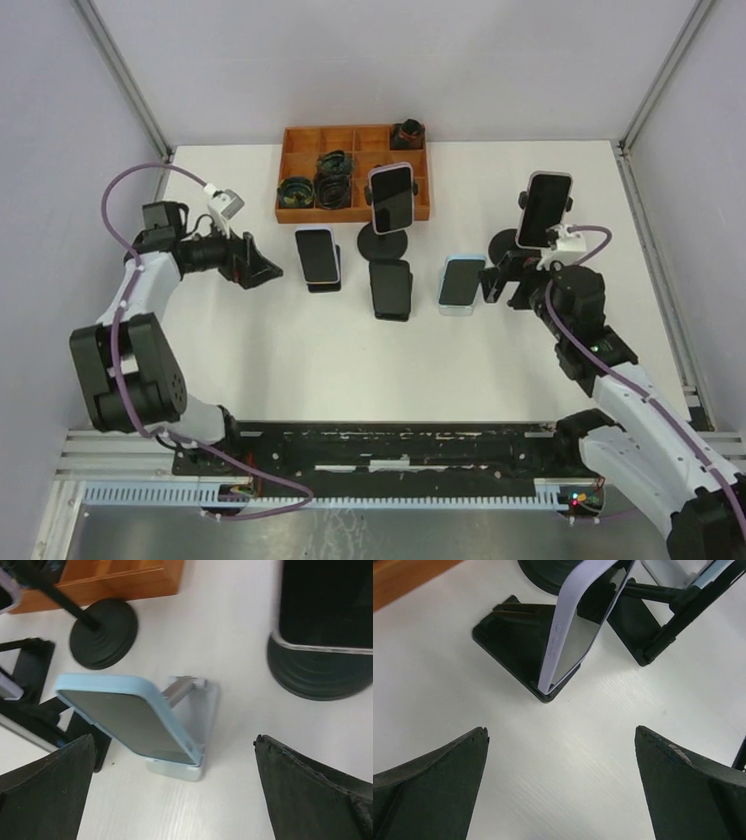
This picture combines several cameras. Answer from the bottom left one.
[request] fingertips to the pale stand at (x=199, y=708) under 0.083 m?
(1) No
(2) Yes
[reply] 1
